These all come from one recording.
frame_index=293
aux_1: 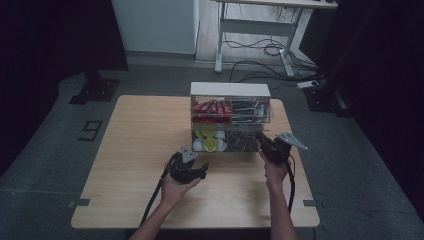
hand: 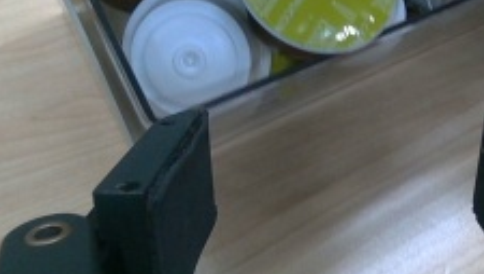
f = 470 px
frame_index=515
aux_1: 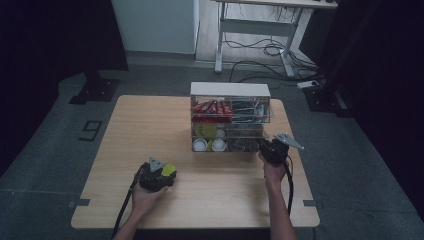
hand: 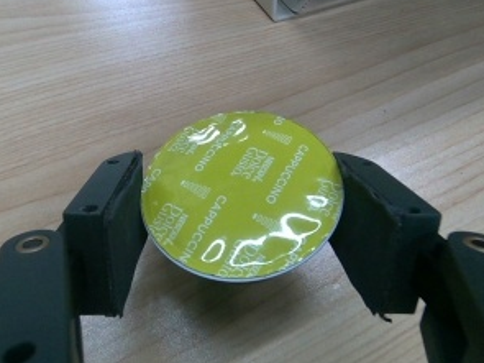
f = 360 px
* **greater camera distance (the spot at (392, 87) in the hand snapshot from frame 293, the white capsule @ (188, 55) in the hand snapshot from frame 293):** spot at (392, 87) in the hand snapshot from frame 293
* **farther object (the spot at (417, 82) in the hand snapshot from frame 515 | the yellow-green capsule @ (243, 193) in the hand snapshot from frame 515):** spot at (417, 82) in the hand snapshot from frame 515
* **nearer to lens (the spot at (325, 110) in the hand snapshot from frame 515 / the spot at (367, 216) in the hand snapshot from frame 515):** spot at (367, 216) in the hand snapshot from frame 515
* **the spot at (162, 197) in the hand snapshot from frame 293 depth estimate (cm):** 7.5
